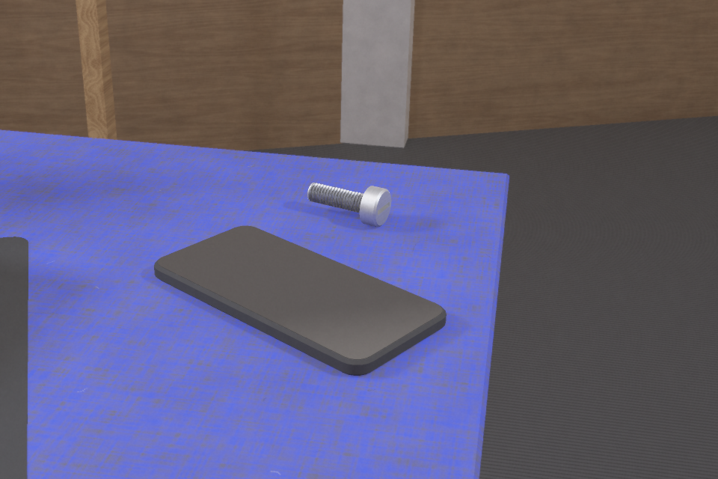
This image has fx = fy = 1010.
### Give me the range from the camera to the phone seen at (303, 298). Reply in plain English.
Approximately 0.49 metres.

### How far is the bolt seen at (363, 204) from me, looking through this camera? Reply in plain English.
Around 0.58 metres.

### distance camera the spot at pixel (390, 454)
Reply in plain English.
Estimated at 0.40 metres.

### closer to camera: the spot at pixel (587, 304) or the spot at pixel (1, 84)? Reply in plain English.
It looks like the spot at pixel (587, 304) is nearer.

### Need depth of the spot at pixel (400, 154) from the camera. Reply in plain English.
3.19 metres from the camera.

